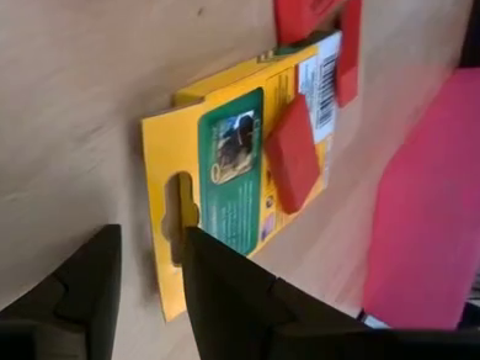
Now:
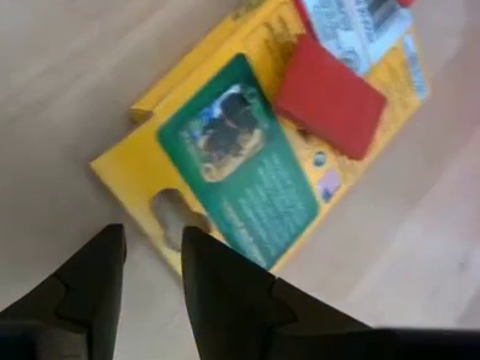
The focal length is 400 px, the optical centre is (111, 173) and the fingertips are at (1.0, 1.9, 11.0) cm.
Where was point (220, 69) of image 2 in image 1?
[248, 92]
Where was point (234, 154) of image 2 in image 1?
[233, 166]
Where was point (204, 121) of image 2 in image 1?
[228, 127]
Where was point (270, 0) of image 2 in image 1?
[283, 61]
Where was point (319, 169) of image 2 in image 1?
[267, 209]
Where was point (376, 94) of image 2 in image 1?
[315, 163]
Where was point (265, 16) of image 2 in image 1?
[281, 70]
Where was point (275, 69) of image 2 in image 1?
[273, 112]
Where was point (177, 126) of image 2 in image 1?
[212, 121]
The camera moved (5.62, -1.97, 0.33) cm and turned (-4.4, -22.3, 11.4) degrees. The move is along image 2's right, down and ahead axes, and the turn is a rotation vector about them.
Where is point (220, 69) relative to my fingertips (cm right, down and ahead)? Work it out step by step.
In image 1: (248, 92)
Lens distortion: small
Without the rotation = (248, 92) rotated by (4.4, 22.3, -11.4) degrees = (436, -16)
Shift in x = 436 - 220 = 216 px
Pixels from centre = 436 - 111 = 325 px
Depth = (focal length · move right - pixels from centre · move ahead) / shift = (400 · 5.62 - 325 · 0.33) / 216 = (2248 - 107.25) / 216 = 2140.75 / 216 = 9.9 cm
Right of the camera = (x - centre x) · depth / focal length = (220 - 111) · 9.9 / 400 = 2.7 cm
Down from the camera = (y - centre y) · depth / focal length = (69 - 173) · 9.9 / 400 = -2.6 cm
From the fingertips = (right, down, depth) - fingertips = (2.7, -2.6, 9.9) - (1.0, 1.9, 11.0) = (1.7, -4.5, -1.1) cm
Would the fingertips close on that exact spot? no
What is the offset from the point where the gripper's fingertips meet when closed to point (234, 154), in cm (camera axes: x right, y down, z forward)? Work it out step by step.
In image 1: (233, 166)
Lens distortion: small
Without the rotation = (233, 166) rotated by (4.4, 22.3, -11.4) degrees = (430, 82)
Shift in x = 430 - 234 = 196 px
Pixels from centre = 430 - 111 = 319 px
Depth = (focal length · move right - pixels from centre · move ahead) / shift = (400 · 5.62 - 319 · 0.33) / 196 = (2248 - 105.27) / 196 = 2142.73 / 196 = 10.9 cm
Right of the camera = (x - centre x) · depth / focal length = (234 - 111) · 10.9 / 400 = 3.4 cm
Down from the camera = (y - centre y) · depth / focal length = (154 - 173) · 10.9 / 400 = -0.5 cm
From the fingertips = (right, down, depth) - fingertips = (3.4, -0.5, 10.9) - (1.0, 1.9, 11.0) = (2.4, -2.4, -0.1) cm
Would the fingertips close on that exact spot? no
